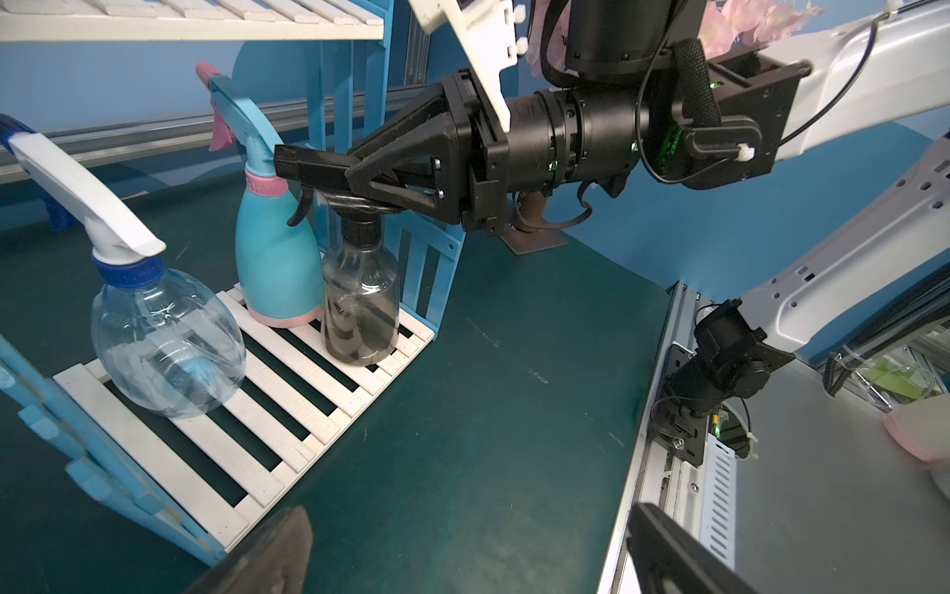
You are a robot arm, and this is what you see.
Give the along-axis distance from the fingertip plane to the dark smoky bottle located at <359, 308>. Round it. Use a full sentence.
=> The forward offset of the dark smoky bottle located at <359, 308> from the gripper's fingertips along the tool axis is 0.21 metres.
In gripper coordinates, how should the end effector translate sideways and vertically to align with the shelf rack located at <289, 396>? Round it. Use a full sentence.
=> Aligning the claw with the shelf rack located at <289, 396> in the tool frame takes 0.17 metres left and 0.12 metres down.
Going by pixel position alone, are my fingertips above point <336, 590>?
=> Yes.
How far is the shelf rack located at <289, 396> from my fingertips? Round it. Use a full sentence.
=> The Euclidean distance from the gripper fingertips to the shelf rack located at <289, 396> is 0.28 metres.
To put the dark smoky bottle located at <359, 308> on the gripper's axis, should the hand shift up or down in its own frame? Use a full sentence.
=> In the end effector's frame, the vertical direction toward the dark smoky bottle located at <359, 308> is down.
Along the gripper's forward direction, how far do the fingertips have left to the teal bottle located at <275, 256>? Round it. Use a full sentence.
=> For the fingertips to be even with the teal bottle located at <275, 256>, the arm must advance 0.23 metres.
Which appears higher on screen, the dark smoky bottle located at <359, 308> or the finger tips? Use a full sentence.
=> In the picture, the dark smoky bottle located at <359, 308> appears higher than the finger tips.
